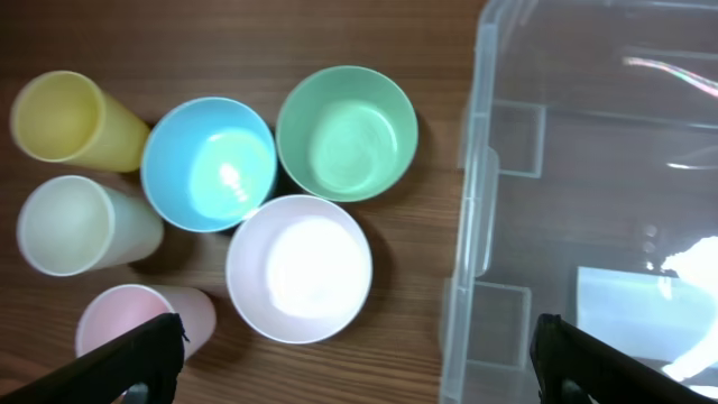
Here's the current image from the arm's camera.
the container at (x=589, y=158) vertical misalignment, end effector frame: 3.8 cm down
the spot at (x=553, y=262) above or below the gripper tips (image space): above
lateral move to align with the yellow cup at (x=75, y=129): 26.1 cm to the left
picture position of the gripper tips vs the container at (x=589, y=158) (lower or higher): lower
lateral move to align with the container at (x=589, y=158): 21.2 cm to the right
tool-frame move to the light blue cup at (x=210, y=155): 14.8 cm to the left, 4.4 cm down, 27.2 cm forward
